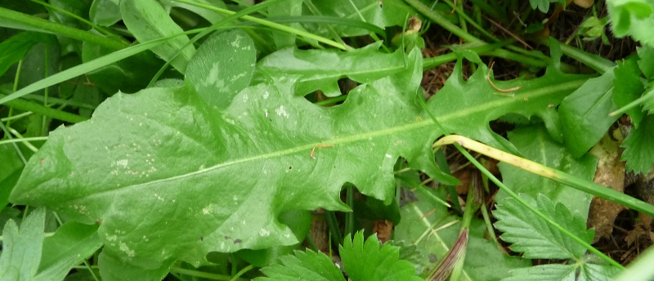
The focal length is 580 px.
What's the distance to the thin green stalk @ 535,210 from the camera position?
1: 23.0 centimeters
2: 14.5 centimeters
2
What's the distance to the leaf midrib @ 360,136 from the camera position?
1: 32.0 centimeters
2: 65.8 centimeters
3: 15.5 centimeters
3
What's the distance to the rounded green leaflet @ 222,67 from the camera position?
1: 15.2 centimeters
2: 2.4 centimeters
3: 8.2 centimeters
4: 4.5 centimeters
1
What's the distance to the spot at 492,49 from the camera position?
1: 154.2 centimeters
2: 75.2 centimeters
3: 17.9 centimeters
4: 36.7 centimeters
3
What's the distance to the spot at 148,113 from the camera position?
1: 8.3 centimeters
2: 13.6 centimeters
2
